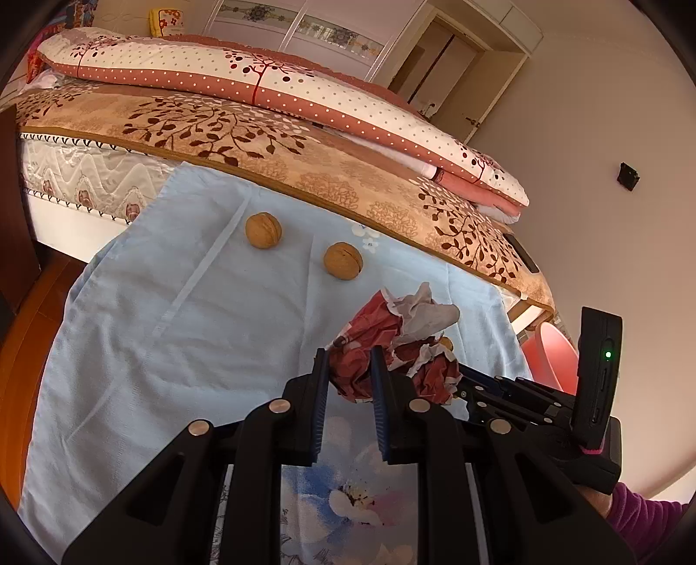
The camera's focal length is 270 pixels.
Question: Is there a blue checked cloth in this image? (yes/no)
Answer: No.

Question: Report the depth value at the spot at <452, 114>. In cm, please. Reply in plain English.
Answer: 252.3 cm from the camera.

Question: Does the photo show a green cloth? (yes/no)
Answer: No.

